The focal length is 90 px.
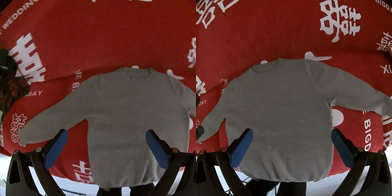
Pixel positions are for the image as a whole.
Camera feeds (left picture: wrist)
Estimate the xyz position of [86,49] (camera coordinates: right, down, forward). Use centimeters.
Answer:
(-4.4, -16.8, 29.1)

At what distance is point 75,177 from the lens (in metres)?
0.229

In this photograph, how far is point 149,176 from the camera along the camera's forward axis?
16.5cm

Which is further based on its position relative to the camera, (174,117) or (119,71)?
(119,71)

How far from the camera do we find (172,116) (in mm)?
224

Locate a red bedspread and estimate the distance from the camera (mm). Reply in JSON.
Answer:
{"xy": [105, 37], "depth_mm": 254}

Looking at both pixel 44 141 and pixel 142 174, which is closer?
pixel 142 174

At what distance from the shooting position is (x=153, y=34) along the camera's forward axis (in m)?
0.213

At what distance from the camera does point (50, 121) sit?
12.48 inches

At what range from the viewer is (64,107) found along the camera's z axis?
0.331 m

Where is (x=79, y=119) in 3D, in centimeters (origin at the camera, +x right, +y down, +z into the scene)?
(-6.1, 6.7, 29.0)

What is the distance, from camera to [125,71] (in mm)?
336

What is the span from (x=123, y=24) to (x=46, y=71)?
1.218 feet

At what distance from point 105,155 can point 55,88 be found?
1.125ft

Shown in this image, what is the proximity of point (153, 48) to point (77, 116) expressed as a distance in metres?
0.359

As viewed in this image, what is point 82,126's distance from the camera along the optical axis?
29.1 centimetres

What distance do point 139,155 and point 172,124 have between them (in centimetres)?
14.4
